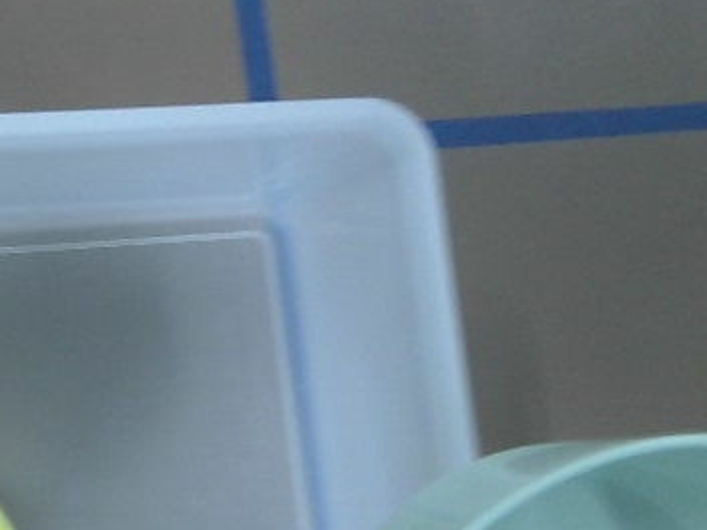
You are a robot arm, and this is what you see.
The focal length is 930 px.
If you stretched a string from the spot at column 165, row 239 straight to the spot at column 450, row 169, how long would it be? approx 4.0 inches
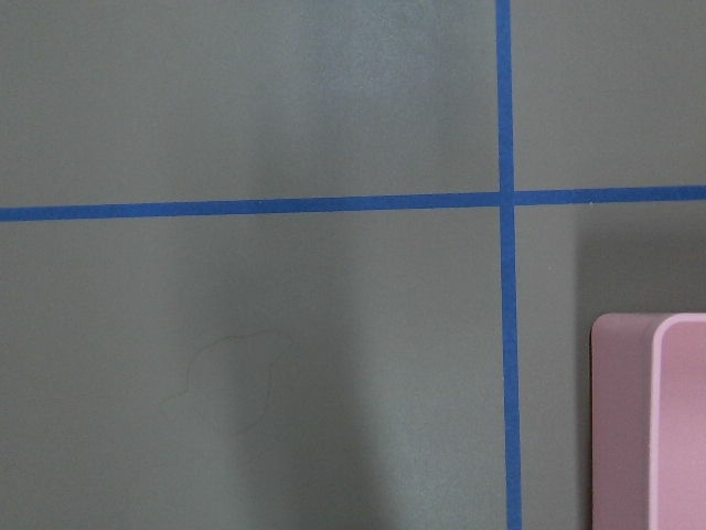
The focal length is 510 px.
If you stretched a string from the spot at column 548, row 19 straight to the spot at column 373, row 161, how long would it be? approx 6.1 inches
